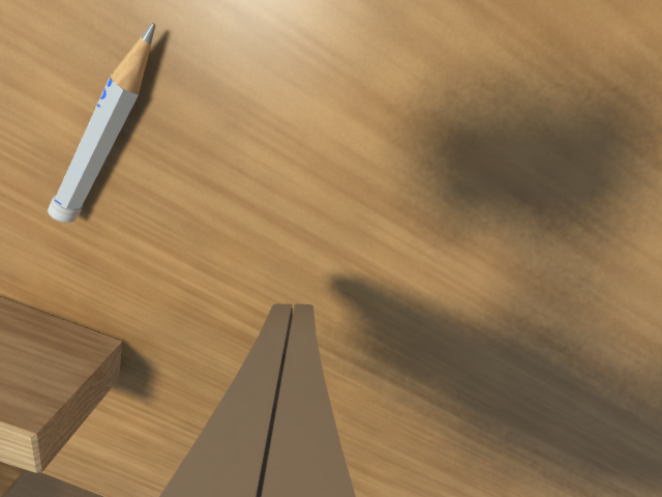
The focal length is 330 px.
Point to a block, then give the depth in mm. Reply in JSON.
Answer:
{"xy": [49, 381], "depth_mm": 148}

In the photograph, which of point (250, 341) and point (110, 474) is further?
point (110, 474)

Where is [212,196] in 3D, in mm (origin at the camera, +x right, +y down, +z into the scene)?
(-47, -21, 129)

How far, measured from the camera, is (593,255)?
0.400 feet

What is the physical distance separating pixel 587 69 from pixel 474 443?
184mm

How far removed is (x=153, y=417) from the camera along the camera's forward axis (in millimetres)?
211

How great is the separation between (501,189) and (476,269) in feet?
0.109

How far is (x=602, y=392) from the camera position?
154 millimetres

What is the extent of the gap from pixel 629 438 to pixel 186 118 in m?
0.253

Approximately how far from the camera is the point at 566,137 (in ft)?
0.341

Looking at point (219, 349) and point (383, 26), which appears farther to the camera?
point (219, 349)

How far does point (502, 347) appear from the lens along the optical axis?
0.487 ft

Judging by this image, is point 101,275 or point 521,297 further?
point 101,275

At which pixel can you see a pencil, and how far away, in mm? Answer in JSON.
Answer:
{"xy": [101, 130], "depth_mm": 112}

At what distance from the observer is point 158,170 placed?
0.416 feet

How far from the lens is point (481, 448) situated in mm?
185

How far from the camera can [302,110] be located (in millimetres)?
110

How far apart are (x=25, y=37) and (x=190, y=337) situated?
5.29 inches

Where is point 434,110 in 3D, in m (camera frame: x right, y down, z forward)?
(0.033, -0.044, 0.105)
